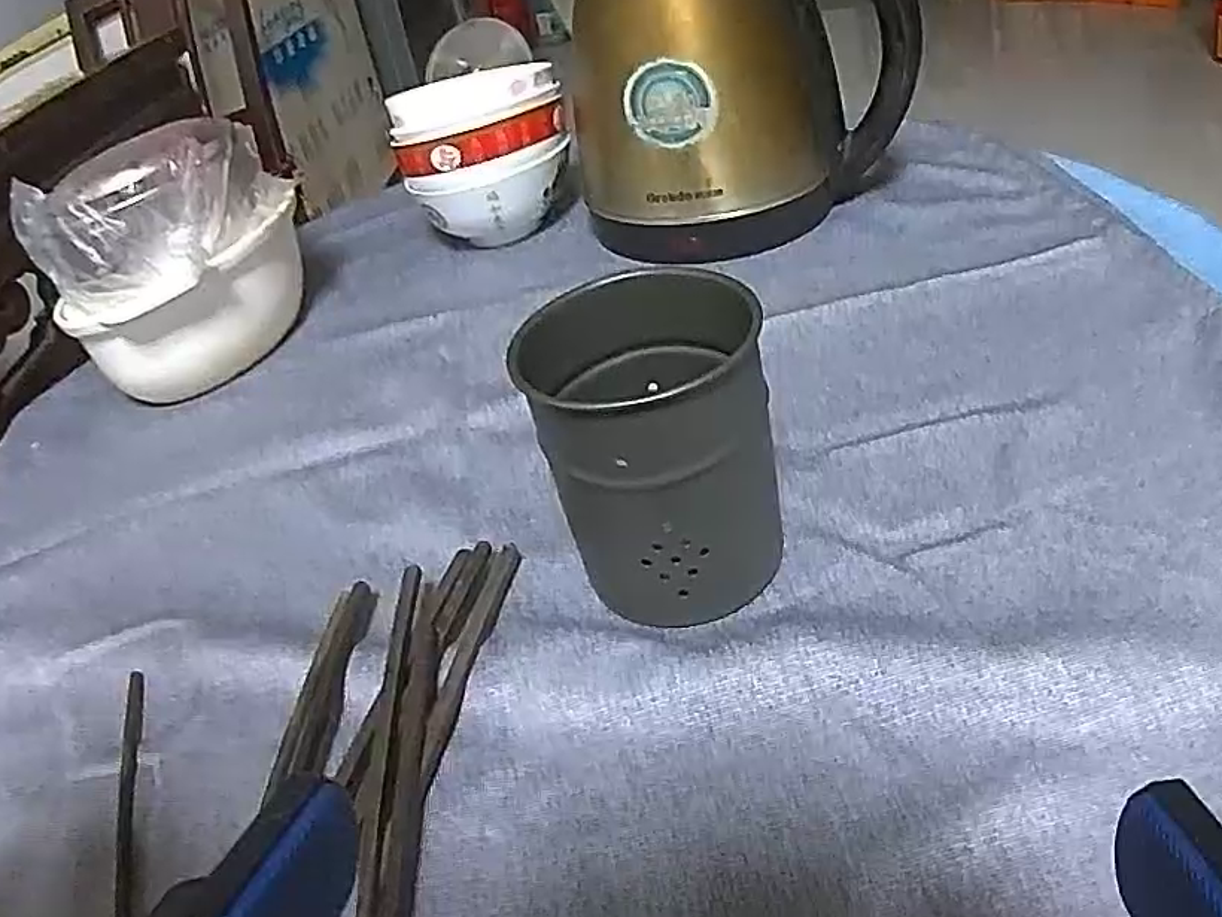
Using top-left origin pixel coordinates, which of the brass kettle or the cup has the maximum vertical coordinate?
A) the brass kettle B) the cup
B
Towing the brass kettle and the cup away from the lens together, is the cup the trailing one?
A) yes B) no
A
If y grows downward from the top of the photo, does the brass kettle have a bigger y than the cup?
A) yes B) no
B
